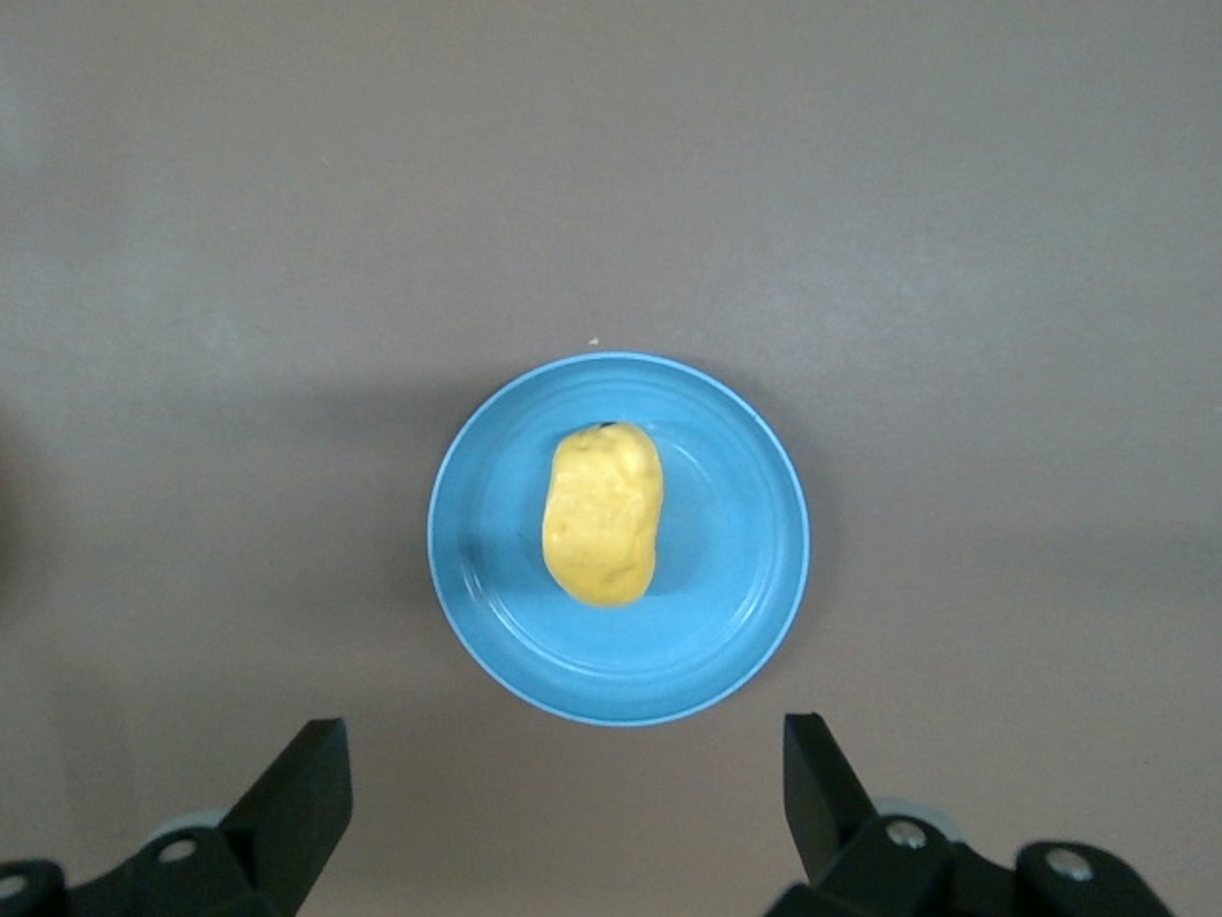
[request] Could a parallel gripper set to 10 cm close around the potato at pixel [602, 516]?
[reply] Yep
[request] How long is the potato at pixel [602, 516] in actual size? (in cm) Round it.
[reply] 9
[request] How far is the potato at pixel [602, 516] from where the picture was taken? (in cm) Round it.
[reply] 35
